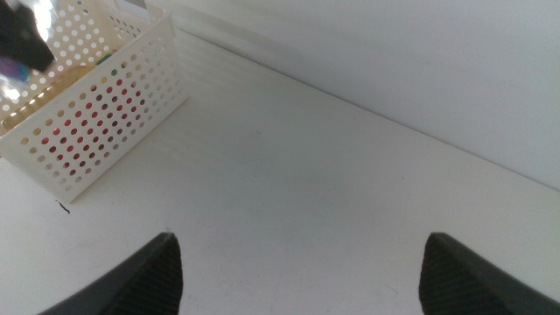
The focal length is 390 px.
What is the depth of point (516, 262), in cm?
41.6
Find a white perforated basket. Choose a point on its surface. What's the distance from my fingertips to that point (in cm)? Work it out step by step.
Where the fingertips would meet: at (298, 266), depth ~ 11.9 cm
White perforated basket: at (66, 143), depth ~ 44.8 cm
Forward = object depth - fingertip depth = 44.8 - 11.9 = 32.9 cm
Right of the fingertips ~ -24.1 cm
Down from the fingertips ~ -5.0 cm
Total distance = sqrt(forward**2 + right**2 + down**2) = sqrt(32.9**2 + (-24.1)**2 + (-5.0)**2) = 41.1 cm
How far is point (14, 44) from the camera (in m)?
0.368
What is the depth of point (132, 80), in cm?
48.8
